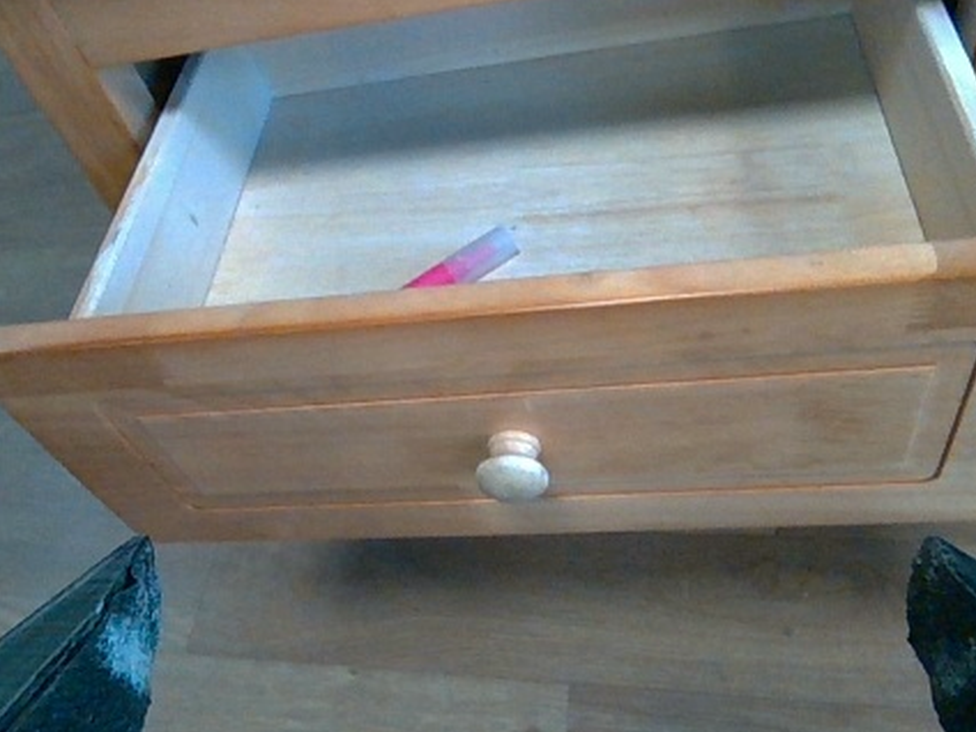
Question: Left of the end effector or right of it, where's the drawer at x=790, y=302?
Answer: right

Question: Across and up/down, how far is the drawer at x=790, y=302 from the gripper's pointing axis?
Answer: 8.8 cm to the right and 4.4 cm down

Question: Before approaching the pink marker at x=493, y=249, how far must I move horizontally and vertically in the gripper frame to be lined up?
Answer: 1.6 cm to the right and 10.6 cm down

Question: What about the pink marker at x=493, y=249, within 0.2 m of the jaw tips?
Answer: nope

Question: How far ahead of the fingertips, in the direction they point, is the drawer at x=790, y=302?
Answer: around 15.0 cm

